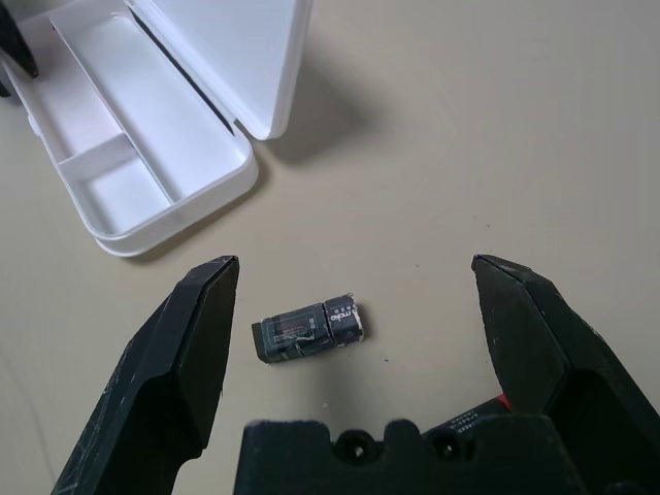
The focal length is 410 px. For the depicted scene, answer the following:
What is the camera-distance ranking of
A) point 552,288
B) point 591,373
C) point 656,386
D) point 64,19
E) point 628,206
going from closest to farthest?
point 591,373 < point 552,288 < point 656,386 < point 628,206 < point 64,19

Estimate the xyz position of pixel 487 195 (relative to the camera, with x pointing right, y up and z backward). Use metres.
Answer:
(0.078, 0.024, -0.193)

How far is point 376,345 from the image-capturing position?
16.7cm

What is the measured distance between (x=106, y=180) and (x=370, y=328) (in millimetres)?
158

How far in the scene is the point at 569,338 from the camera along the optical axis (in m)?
0.08

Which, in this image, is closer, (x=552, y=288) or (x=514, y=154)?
(x=552, y=288)

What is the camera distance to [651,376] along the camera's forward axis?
151mm

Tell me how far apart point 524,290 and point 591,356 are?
2.1 centimetres

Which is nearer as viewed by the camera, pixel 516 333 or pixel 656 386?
pixel 516 333

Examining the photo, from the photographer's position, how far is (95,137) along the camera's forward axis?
229 millimetres

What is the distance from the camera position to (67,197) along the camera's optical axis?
21.6 cm

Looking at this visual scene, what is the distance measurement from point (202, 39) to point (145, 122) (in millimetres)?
56

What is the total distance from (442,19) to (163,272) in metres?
0.22

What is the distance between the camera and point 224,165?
8.30 inches

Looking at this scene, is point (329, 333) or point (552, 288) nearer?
point (552, 288)

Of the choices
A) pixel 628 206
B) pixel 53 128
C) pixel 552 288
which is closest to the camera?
pixel 552 288

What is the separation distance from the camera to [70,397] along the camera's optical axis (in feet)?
0.55

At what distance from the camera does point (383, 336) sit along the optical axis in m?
0.17

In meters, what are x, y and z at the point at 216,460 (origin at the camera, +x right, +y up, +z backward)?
(-0.041, -0.081, -0.153)

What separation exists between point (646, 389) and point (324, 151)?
0.563ft

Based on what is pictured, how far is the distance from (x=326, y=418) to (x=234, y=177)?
0.384ft

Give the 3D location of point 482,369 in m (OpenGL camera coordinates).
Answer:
(0.062, -0.048, -0.159)

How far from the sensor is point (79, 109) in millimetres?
240
